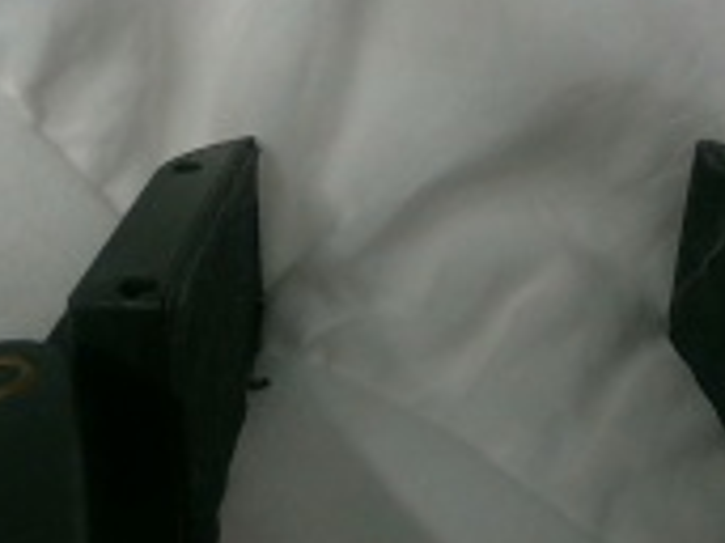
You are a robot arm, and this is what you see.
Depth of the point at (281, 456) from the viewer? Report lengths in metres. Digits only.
0.112
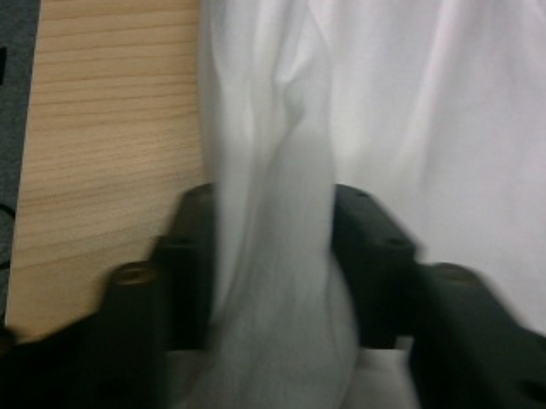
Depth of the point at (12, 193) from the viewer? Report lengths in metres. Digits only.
0.703
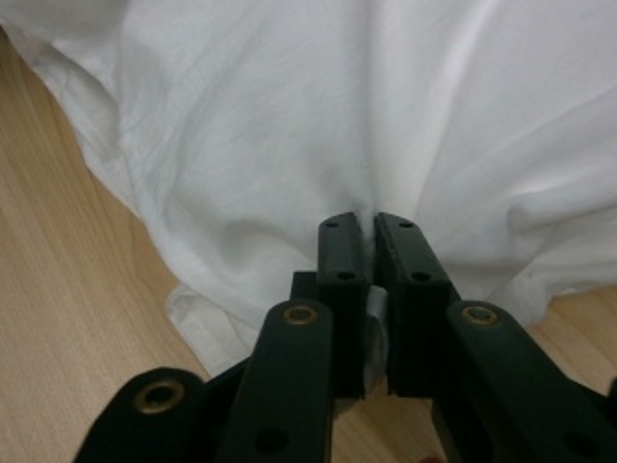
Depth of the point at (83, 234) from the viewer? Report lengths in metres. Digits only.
0.189
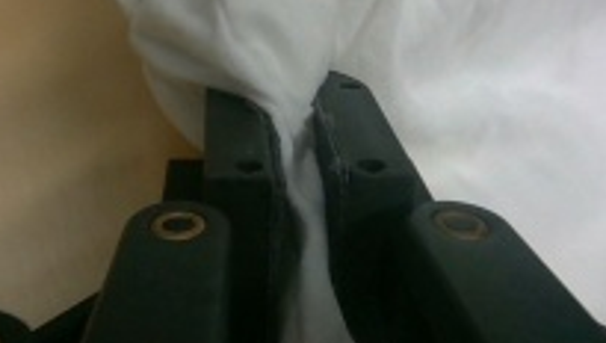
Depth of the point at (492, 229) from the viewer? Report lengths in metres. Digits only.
0.075
